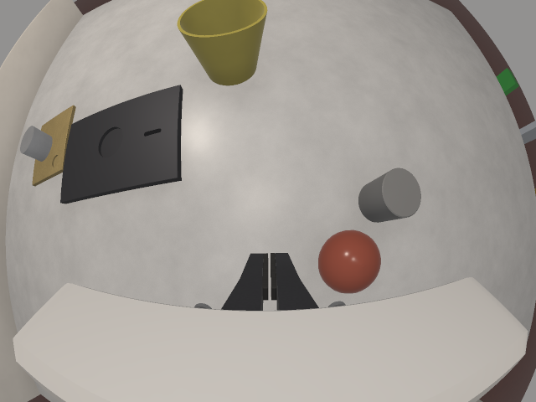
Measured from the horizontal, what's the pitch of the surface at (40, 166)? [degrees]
0 degrees
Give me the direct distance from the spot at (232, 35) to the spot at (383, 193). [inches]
7.5 inches
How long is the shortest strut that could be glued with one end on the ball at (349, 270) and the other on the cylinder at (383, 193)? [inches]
0.9 inches
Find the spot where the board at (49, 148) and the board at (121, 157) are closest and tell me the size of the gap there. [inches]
0.3 inches
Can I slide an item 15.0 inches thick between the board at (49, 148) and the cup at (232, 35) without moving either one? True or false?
false
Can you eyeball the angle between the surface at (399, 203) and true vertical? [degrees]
90 degrees
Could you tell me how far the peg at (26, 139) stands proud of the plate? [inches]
1.8 inches
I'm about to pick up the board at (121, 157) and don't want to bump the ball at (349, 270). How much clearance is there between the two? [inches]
6.1 inches
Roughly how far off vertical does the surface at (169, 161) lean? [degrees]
90 degrees
